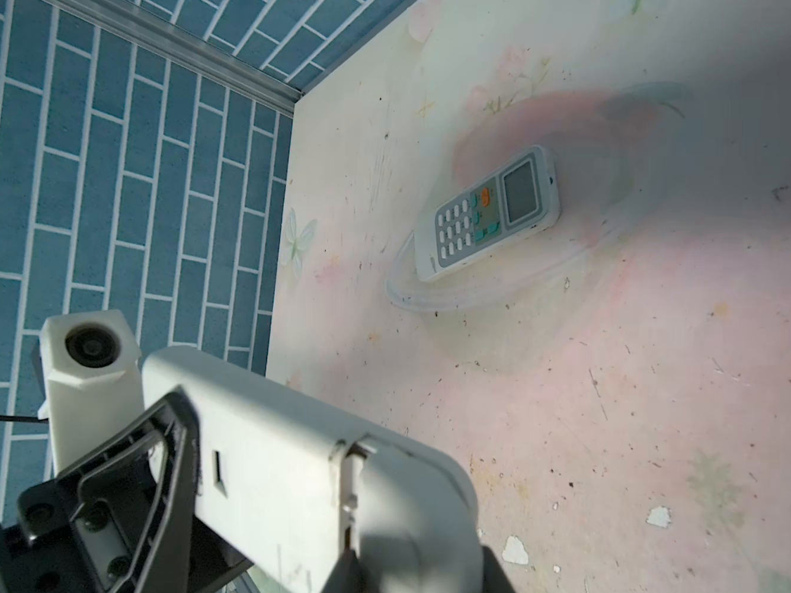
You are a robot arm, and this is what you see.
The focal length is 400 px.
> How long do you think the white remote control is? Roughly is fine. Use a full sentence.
The estimated length of the white remote control is 5 inches.
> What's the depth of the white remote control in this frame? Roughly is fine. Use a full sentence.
As far as I can tell, the white remote control is 11 inches from the camera.
